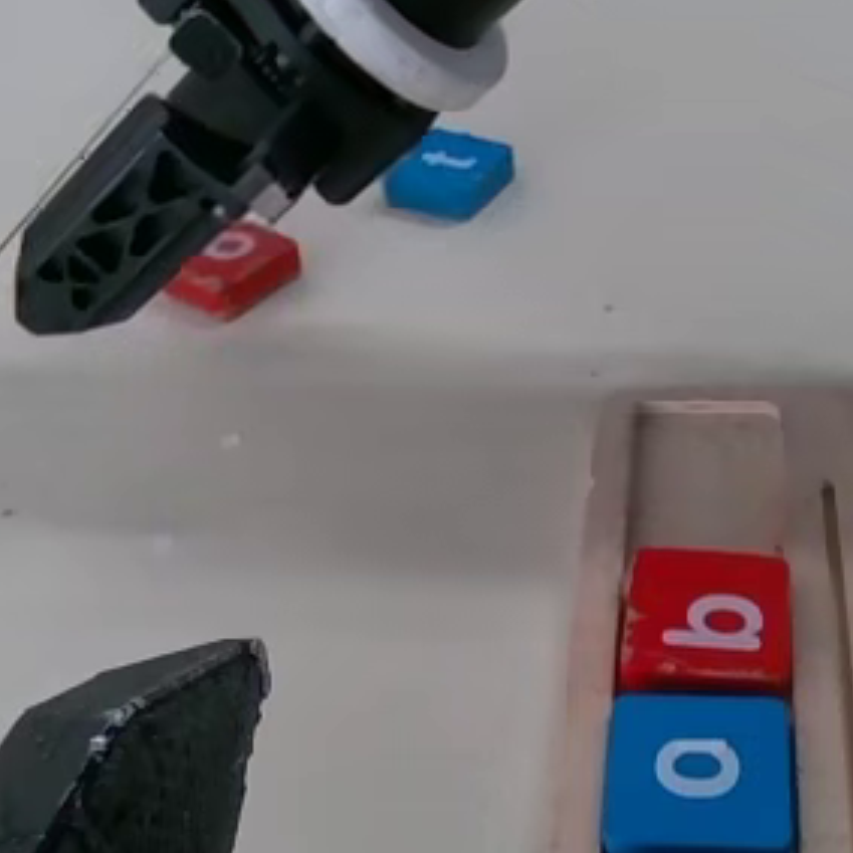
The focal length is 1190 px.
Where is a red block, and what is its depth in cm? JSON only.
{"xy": [239, 266], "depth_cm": 31.7}
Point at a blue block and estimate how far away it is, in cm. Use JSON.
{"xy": [450, 173], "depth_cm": 34.8}
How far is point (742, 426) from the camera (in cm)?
27.3
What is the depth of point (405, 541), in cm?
25.5
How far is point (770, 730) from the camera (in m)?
0.21
